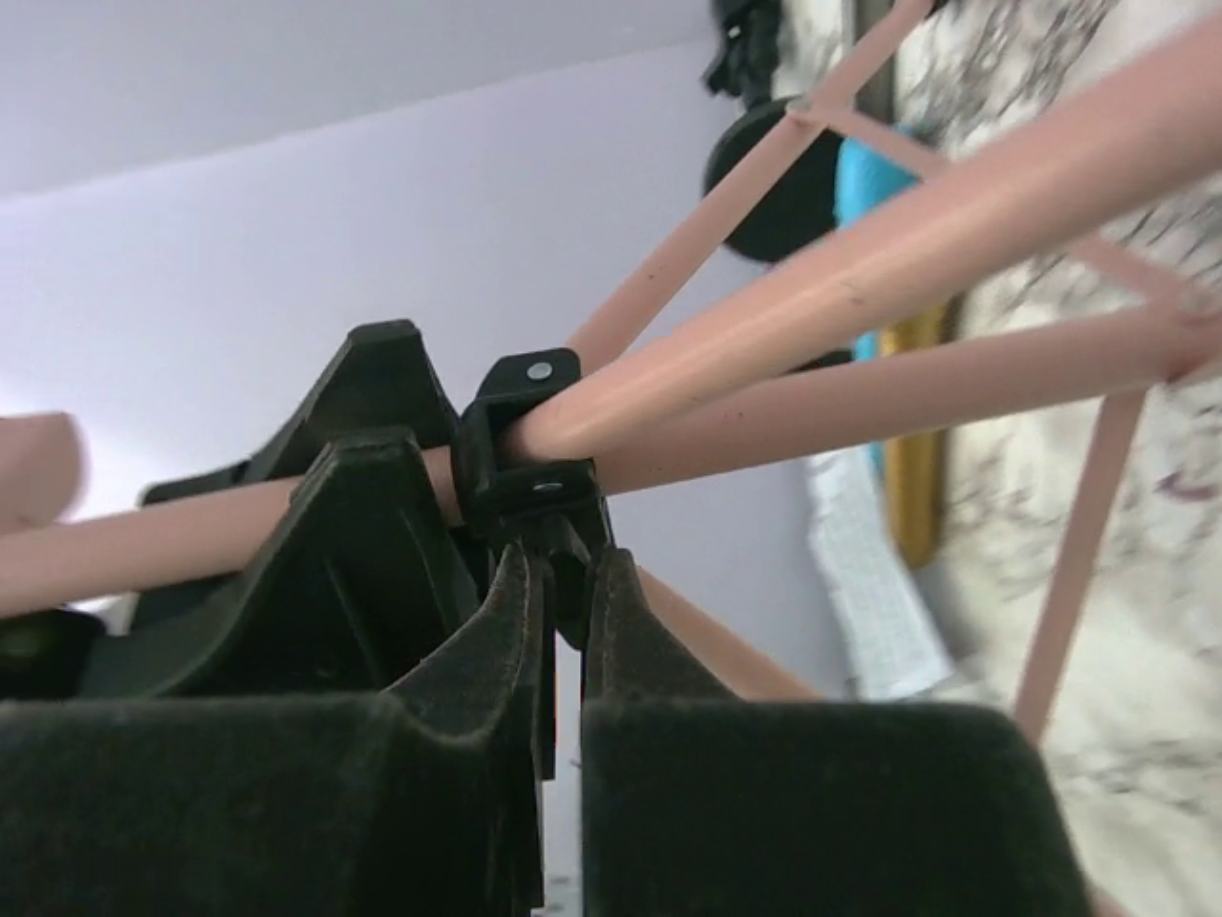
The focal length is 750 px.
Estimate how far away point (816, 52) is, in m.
0.508
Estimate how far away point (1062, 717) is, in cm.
37.2
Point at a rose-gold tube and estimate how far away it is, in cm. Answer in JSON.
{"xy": [1173, 142], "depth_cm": 6.6}
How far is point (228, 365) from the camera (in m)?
0.859
